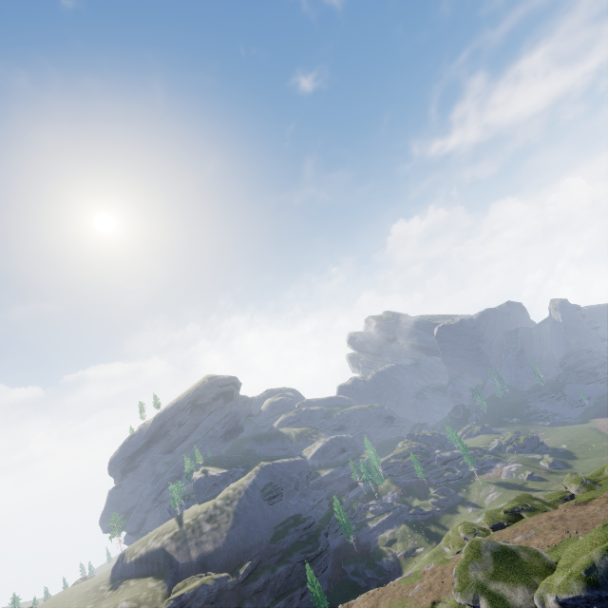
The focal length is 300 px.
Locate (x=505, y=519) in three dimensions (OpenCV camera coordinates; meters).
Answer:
(30.98, 33.02, 46.66)

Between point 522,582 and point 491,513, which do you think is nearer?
point 522,582

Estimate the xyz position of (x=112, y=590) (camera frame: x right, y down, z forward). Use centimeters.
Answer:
(-5006, 7490, 7950)

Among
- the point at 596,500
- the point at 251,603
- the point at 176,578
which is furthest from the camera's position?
the point at 176,578

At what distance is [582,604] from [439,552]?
49.0 m

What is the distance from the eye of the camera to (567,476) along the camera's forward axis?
5272 cm

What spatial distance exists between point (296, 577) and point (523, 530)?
208 ft

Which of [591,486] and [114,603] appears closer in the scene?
[591,486]

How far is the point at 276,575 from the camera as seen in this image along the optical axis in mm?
76625

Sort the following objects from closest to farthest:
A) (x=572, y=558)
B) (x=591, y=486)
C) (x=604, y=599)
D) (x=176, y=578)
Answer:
(x=604, y=599), (x=572, y=558), (x=591, y=486), (x=176, y=578)

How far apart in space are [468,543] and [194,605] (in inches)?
2644

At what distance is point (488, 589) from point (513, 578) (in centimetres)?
253

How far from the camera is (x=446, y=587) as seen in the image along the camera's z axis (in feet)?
128

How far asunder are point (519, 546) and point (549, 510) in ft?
76.0

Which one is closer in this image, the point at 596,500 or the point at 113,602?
the point at 596,500

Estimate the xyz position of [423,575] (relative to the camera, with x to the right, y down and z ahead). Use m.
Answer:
(16.82, 38.25, 42.88)

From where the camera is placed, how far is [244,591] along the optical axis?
7319 cm

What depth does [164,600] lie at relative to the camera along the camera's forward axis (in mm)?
71125

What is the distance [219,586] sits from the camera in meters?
70.2

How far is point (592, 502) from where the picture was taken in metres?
45.7

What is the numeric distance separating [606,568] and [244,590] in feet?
259

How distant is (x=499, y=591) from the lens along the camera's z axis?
90.5 ft

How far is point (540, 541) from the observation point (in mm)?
39938
